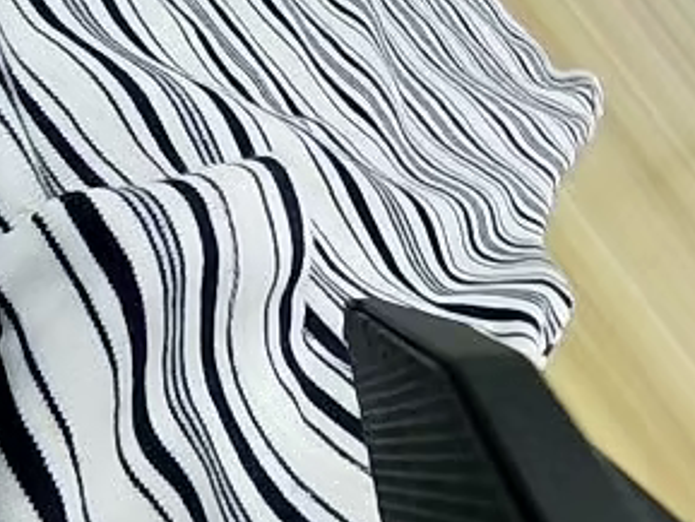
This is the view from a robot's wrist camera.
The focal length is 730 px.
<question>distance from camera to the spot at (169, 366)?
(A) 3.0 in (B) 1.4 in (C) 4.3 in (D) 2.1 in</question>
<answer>(C)</answer>
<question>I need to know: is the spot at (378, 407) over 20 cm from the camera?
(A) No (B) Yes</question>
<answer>(A)</answer>
